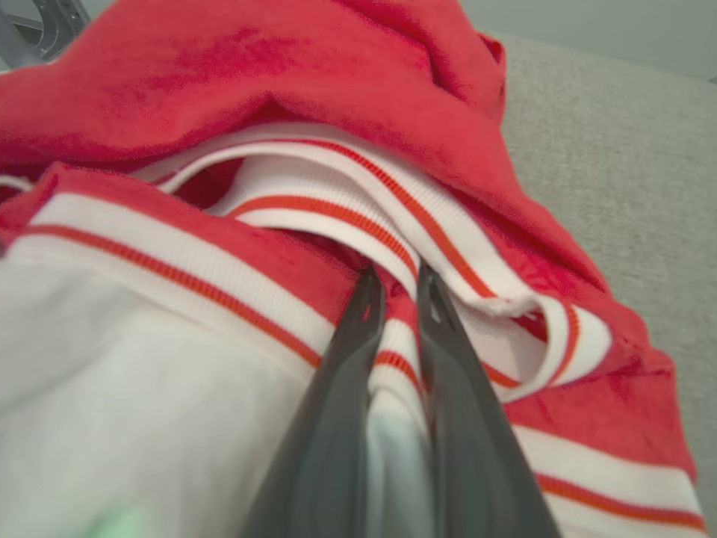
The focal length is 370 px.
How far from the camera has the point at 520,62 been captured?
0.178 metres

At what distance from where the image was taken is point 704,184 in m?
0.131

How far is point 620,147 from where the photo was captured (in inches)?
5.60

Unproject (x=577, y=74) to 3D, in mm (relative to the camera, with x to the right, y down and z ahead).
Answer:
(113, -101, 174)

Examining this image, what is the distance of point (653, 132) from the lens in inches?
5.84

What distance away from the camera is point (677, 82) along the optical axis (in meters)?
0.173

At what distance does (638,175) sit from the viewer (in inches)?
5.26

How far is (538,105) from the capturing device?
15.7 cm

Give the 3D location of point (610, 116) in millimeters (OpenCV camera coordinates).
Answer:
(115, -70, 154)

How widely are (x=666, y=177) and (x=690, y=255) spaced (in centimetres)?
3.9

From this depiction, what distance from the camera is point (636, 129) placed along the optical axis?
0.149 metres

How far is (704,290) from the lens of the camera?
0.107m

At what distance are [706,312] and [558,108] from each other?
10.4 cm

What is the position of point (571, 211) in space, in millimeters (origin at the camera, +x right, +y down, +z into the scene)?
(77, -21, 124)

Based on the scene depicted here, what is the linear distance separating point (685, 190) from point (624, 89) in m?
0.071

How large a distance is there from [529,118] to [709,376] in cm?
11.6
